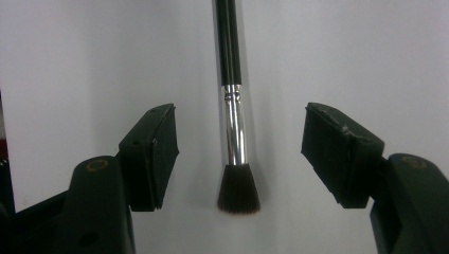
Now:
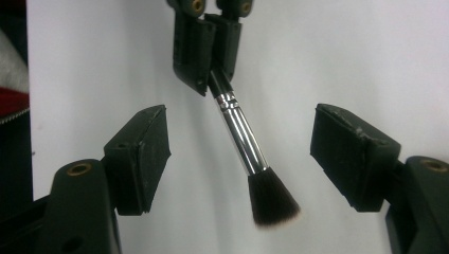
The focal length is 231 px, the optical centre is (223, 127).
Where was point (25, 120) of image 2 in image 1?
[9, 188]
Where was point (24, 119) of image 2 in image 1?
[7, 187]
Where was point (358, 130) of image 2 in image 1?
on the gripper
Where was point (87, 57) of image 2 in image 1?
[71, 111]
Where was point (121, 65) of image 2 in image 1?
[113, 121]
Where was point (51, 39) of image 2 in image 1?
[27, 87]
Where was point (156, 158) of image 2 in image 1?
on the gripper
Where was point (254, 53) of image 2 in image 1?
[291, 101]
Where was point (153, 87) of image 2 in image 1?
hidden
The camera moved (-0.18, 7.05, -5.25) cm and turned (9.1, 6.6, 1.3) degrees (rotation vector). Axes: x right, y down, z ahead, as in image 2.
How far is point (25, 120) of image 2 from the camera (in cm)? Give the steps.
Match in image 1: (9, 188)
Lens distortion: small
With the camera's turn undone = (9, 188) rotated by (-9.1, -6.6, -1.3) degrees = (-61, 247)
Shift in y = 247 − 120 = 127 px
Pixels from centre = 247 − 127 = 120 px
Depth = (focal length × move down − pixels from centre × move ahead) ÷ shift = (231 × 7.05 − 120 × (-5.25)) ÷ 127 = (1628.55 − (-630)) ÷ 127 = 2258.55 ÷ 127 = 17.8 cm
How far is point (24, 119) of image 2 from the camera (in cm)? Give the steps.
Match in image 1: (7, 187)
Lens distortion: small
With the camera's turn undone = (7, 187) rotated by (-9.1, -6.6, -1.3) degrees = (-64, 246)
Shift in y = 246 − 119 = 127 px
Pixels from centre = 246 − 127 = 119 px
Depth = (focal length × move down − pixels from centre × move ahead) ÷ shift = (231 × 7.05 − 119 × (-5.25)) ÷ 127 = (1628.55 − (-624.75)) ÷ 127 = 2253.3 ÷ 127 = 17.7 cm
